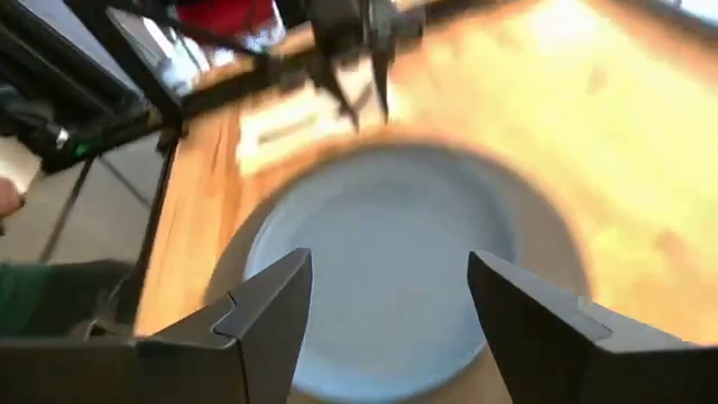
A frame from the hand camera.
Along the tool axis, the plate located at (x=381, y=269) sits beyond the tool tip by 20.8 cm.
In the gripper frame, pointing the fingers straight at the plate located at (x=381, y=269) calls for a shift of 1.0 cm right and 12.6 cm down.
